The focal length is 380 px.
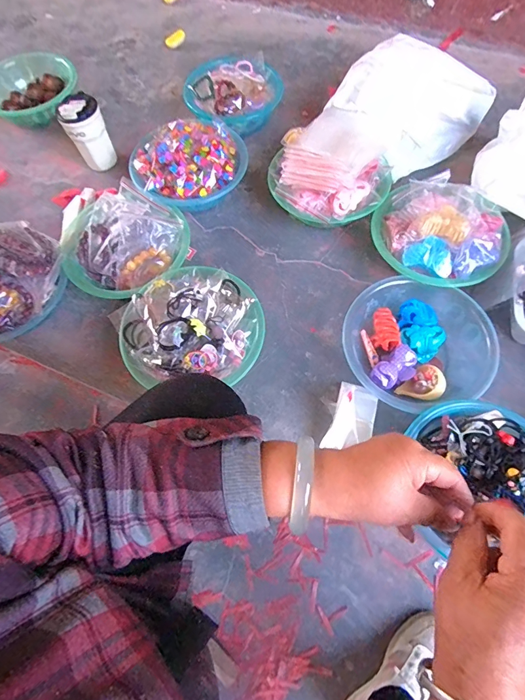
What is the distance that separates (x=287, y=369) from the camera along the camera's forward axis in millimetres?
688

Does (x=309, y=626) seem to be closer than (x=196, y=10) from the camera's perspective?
Yes

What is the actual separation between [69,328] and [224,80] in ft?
2.134

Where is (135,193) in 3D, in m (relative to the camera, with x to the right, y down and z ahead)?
(-0.254, -0.312, 0.765)

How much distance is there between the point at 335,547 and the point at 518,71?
1.303 m

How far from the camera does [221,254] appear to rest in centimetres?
79.5

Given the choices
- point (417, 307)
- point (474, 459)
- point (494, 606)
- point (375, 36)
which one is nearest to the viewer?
point (494, 606)

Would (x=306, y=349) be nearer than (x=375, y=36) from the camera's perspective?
Yes

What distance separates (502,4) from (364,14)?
0.357 metres

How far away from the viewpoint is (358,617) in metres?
0.687

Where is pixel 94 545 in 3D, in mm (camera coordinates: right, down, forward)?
(-131, 153, 299)

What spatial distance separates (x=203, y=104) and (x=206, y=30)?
0.434 meters

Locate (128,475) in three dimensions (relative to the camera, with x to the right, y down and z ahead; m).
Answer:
(-0.104, 0.097, 0.298)

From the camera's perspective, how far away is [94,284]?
0.721m

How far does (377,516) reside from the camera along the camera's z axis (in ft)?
0.907

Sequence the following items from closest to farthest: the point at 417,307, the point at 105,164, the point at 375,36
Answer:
the point at 417,307, the point at 105,164, the point at 375,36

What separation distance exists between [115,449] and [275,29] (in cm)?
131.3

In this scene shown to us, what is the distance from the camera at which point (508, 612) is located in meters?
0.223

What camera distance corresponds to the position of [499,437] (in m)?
0.556

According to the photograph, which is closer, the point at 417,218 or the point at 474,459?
the point at 474,459

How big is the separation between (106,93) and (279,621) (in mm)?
1315

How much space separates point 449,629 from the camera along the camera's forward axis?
0.783ft

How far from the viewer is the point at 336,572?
717mm
